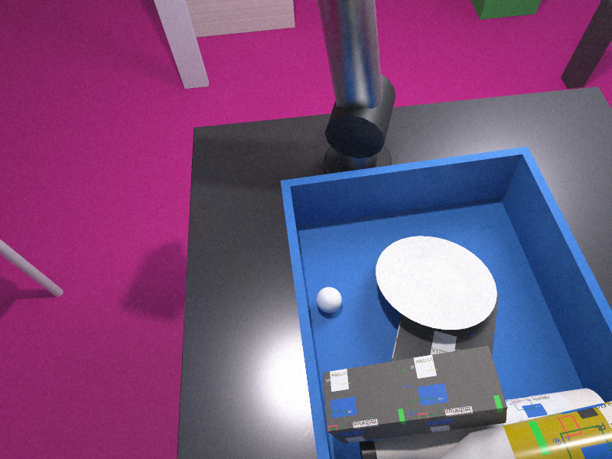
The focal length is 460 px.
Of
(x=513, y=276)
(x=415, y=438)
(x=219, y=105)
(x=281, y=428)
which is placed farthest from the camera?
(x=219, y=105)

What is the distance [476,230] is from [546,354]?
0.225m

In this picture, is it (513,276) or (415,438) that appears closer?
(415,438)

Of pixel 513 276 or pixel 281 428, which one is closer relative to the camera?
pixel 281 428

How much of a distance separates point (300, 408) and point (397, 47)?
69.02 inches

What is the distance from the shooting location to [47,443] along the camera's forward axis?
4.071 ft

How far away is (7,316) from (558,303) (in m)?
1.518

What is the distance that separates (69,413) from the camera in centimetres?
127.8

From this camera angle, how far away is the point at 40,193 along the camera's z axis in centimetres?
168.7

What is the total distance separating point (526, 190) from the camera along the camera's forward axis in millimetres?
735

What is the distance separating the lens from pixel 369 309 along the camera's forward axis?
2.404 ft

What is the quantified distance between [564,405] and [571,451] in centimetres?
12.5

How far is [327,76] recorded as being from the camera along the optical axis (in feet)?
6.354

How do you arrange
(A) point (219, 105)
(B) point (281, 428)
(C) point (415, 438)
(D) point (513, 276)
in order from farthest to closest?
(A) point (219, 105) > (D) point (513, 276) > (B) point (281, 428) > (C) point (415, 438)

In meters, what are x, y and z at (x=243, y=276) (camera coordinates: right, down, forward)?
(-0.105, 0.079, 0.777)

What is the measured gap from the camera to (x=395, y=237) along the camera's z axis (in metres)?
0.798

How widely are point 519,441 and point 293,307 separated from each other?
0.372 m

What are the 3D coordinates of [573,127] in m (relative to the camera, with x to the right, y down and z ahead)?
(0.529, -0.202, 0.911)

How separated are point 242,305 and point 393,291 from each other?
0.243 metres

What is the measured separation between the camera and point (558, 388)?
25.88 inches

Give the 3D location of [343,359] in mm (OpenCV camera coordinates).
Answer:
(57, 195, 694)

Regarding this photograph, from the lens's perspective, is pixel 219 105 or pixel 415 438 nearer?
pixel 415 438

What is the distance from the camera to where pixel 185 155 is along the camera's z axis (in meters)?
1.746
